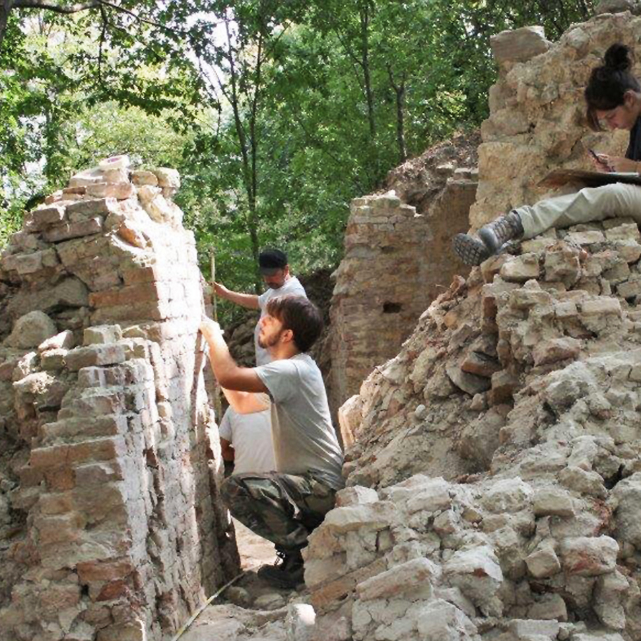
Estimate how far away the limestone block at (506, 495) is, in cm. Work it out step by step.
Edges: (480, 502), (533, 491)
True span ≈ 19.7 cm
Apparent span = √((533 − 480)² + (502 − 491)²) = 54 px
Focal length ≈ 1000 px
Depth = focal length × true span / apparent span = 1000 × 19.7 / 54 = 364.8 cm
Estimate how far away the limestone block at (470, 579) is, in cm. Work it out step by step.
Edges: (485, 545), (485, 615)
True span ≈ 23.3 cm
Apparent span = 615 − 545 = 70 px
Depth = focal length × true span / apparent span = 1000 × 23.3 / 70 = 332.9 cm
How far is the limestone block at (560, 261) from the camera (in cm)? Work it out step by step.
Edges: (567, 243), (567, 286)
True span ≈ 20.4 cm
Apparent span = 286 − 243 = 43 px
Depth = focal length × true span / apparent span = 1000 × 20.4 / 43 = 474.4 cm
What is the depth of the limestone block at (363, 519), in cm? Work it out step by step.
Edges: (321, 524), (398, 515)
True span ≈ 28.1 cm
Apparent span = √((398 − 321)² + (524 − 515)²) = 78 px
Depth = focal length × true span / apparent span = 1000 × 28.1 / 78 = 360.3 cm
